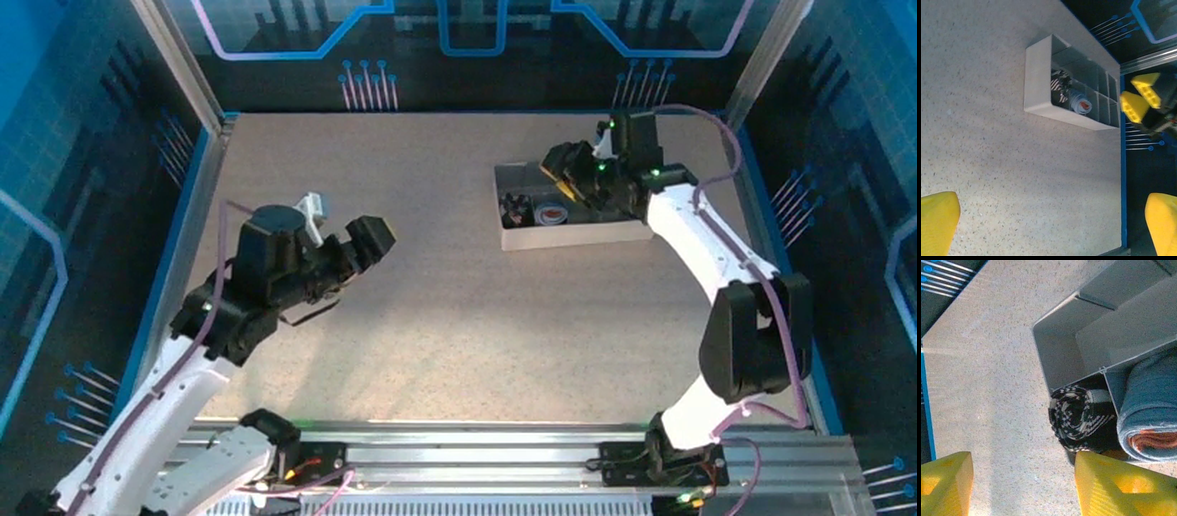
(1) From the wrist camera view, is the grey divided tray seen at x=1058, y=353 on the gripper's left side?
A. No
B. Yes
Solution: A. No
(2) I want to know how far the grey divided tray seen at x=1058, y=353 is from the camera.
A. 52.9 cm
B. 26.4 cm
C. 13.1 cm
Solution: B. 26.4 cm
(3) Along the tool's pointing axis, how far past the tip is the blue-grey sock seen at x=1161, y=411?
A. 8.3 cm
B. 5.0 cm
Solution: B. 5.0 cm
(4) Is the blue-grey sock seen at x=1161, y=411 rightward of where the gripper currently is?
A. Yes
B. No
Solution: A. Yes
